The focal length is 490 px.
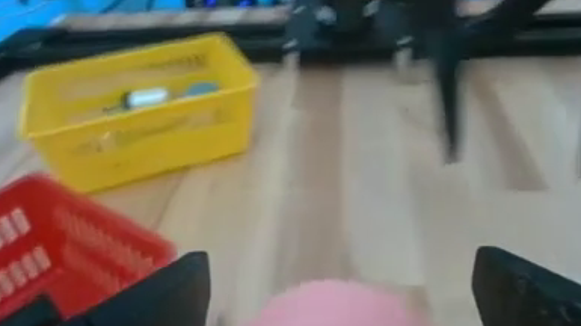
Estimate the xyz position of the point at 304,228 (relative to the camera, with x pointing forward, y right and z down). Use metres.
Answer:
(0.291, 0.008, 0.039)

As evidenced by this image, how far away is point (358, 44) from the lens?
1.554 ft

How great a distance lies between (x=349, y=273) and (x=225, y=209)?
0.313 feet

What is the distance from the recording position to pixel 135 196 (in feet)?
1.084

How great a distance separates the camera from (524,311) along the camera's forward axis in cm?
8.4

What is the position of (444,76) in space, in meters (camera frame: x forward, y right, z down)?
(0.197, 0.062, -0.035)

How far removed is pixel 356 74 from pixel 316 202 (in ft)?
0.645

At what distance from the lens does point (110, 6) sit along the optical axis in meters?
3.521

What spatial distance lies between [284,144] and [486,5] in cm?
36.9

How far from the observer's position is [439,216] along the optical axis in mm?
291

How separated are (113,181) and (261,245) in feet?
0.397

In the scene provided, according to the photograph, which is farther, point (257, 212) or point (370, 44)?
point (370, 44)

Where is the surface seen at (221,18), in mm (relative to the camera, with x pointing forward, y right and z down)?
(635, -88, -183)

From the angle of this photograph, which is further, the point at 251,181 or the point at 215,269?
the point at 251,181

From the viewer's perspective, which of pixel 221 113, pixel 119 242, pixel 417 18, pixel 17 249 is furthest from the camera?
pixel 221 113

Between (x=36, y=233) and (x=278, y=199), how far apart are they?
0.139m

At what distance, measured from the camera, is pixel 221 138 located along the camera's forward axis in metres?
0.346

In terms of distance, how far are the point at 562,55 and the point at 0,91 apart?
55.3 centimetres

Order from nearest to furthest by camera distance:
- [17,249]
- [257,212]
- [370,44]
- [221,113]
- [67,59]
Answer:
[17,249], [257,212], [221,113], [370,44], [67,59]

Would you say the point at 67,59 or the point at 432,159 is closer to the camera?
the point at 432,159

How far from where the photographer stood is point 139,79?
40.6cm

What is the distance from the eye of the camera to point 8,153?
1.284 feet

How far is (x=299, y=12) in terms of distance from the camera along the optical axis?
0.545 m
